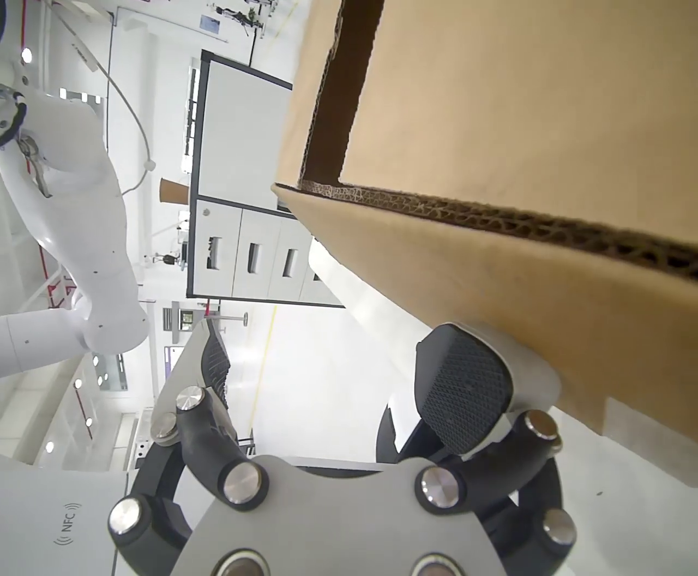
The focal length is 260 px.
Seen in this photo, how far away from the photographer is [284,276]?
103.3 centimetres

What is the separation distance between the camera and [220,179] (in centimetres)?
75.9

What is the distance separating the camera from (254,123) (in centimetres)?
71.8

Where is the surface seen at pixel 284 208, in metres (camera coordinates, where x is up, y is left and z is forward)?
(0.284, 0.191, 0.872)

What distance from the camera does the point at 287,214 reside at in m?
0.887

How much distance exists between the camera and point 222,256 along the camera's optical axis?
2.920 feet

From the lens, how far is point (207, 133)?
0.690 metres

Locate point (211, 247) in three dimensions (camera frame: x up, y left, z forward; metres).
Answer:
(0.151, 0.425, 0.860)

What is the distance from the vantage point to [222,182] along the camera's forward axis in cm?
76.5

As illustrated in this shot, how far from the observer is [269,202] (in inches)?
33.34

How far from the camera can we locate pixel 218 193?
0.779 meters

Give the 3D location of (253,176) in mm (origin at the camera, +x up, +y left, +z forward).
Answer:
(357, 268, 786)
